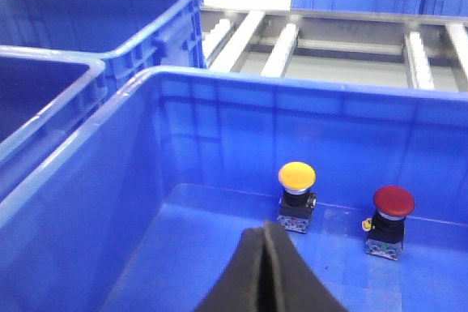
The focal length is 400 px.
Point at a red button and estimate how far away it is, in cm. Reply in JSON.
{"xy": [393, 200], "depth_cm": 36.7}
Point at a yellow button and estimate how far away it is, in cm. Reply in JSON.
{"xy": [297, 176], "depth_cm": 39.0}
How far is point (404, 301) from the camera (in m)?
0.359
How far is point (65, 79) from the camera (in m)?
0.432
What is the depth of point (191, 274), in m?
0.383
